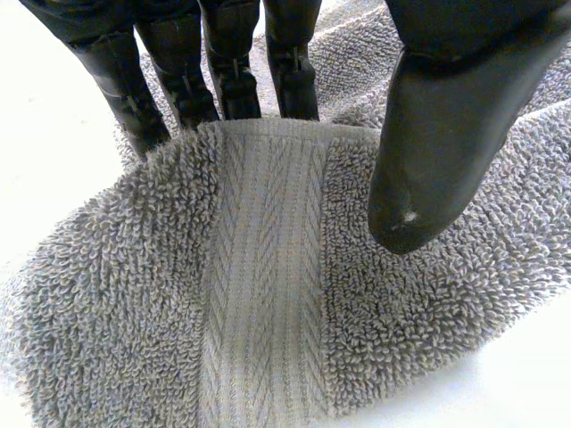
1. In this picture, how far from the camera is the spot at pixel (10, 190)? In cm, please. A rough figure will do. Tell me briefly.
The camera is 49 centimeters from the spot at pixel (10, 190).
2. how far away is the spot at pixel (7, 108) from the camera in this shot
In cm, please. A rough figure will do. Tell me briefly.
That's 47 centimeters.
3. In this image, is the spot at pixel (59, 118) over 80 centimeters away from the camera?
No
